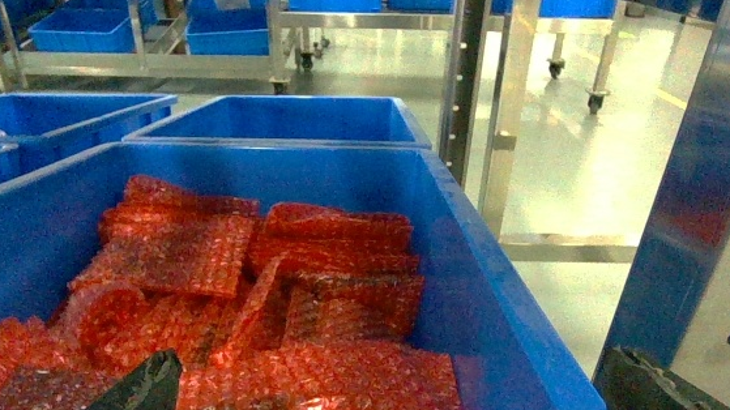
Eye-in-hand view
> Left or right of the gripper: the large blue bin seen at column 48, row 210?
left
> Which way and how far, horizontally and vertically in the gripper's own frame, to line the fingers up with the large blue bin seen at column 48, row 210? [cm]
25.4 cm left and 11.6 cm down
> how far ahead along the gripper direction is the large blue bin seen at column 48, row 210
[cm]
31.1 cm
